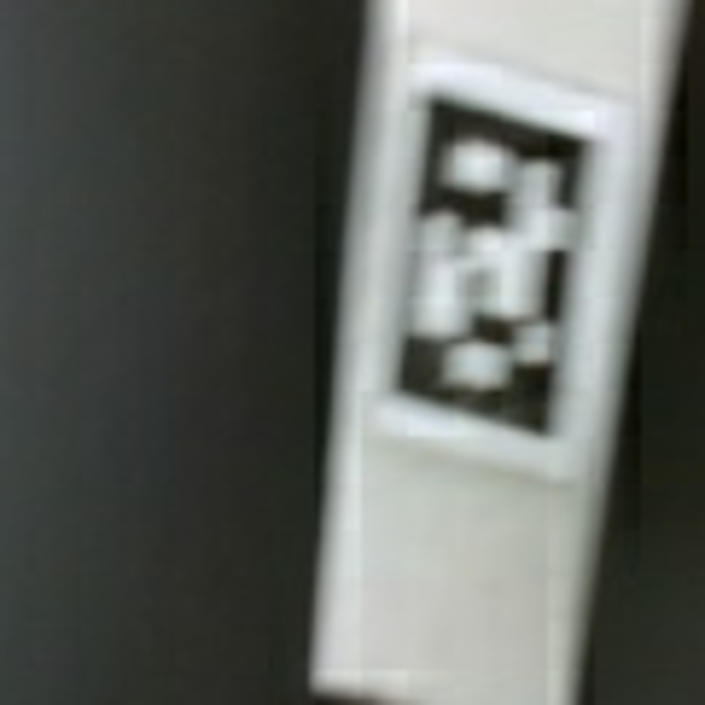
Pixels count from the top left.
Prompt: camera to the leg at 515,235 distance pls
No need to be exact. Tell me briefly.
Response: Roughly 10 centimetres from the viewpoint.

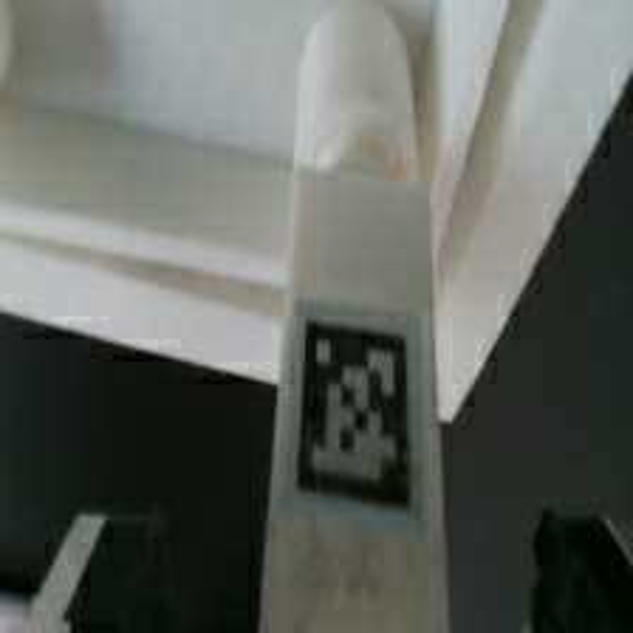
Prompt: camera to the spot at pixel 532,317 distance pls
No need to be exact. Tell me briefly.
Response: Roughly 18 centimetres from the viewpoint.

